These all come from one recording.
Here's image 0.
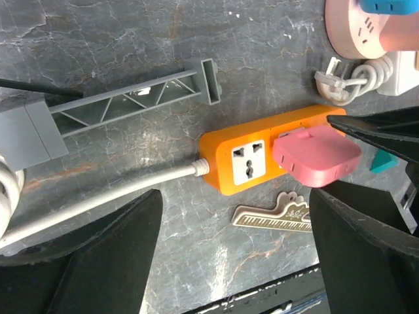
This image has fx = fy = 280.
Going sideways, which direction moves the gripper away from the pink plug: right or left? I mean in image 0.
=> Left.
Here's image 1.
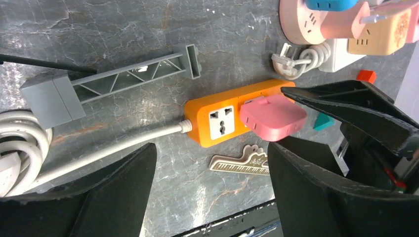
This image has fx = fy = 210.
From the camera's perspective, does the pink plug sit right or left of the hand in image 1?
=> Right.
